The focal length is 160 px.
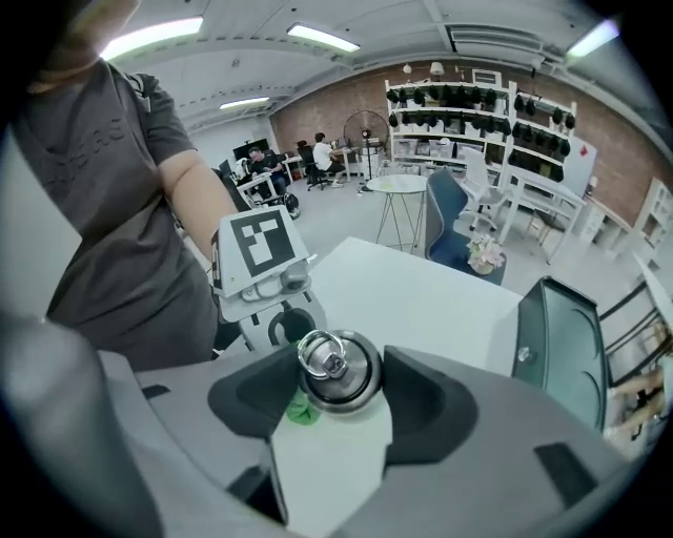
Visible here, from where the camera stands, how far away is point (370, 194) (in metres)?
2.755

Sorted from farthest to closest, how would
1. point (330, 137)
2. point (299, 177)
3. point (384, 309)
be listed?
point (299, 177), point (330, 137), point (384, 309)

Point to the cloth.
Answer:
(303, 410)

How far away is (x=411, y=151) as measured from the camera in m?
2.341

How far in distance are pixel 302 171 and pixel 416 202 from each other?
430.4cm

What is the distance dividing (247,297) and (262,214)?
0.078 meters

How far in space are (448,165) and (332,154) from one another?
240.6 centimetres

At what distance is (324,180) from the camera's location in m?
3.900

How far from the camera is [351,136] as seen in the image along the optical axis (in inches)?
128.62

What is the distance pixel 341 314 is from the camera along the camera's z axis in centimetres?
27.8

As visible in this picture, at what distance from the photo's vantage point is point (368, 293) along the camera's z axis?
0.297 m

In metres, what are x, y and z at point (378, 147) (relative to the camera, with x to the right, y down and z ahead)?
(0.798, -2.617, 2.856)

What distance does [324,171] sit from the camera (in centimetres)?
346.7

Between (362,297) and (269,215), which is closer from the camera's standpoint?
(269,215)

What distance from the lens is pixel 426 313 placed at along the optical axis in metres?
0.239

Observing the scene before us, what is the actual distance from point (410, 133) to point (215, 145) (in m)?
5.390

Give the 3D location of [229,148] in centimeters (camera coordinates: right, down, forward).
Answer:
(-350.1, -384.7, 368.8)

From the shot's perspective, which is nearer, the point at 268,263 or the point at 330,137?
the point at 268,263

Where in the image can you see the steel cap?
(337,367)
